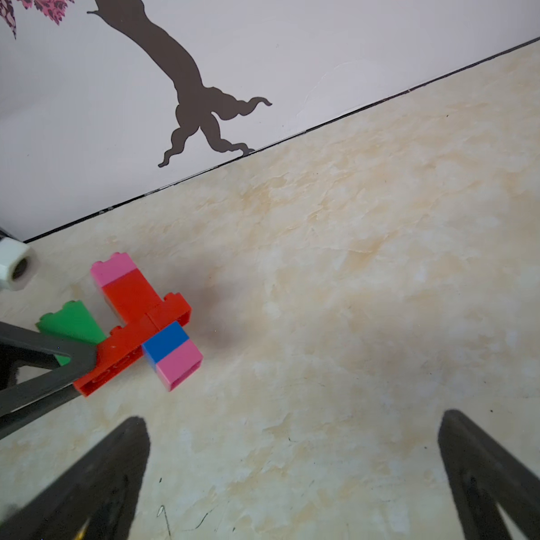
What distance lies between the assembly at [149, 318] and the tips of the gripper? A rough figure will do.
0.20 m
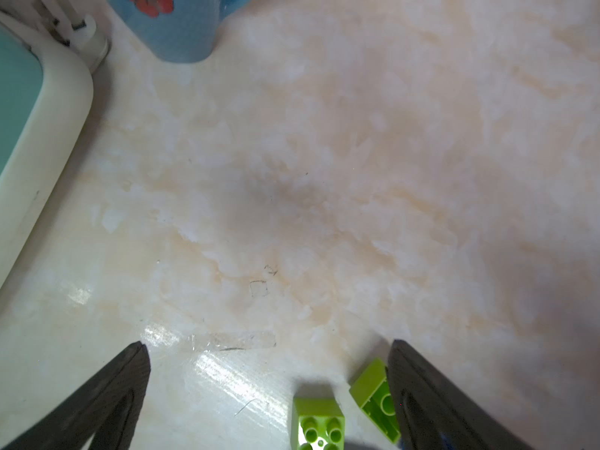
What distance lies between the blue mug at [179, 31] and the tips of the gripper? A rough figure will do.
0.17 m
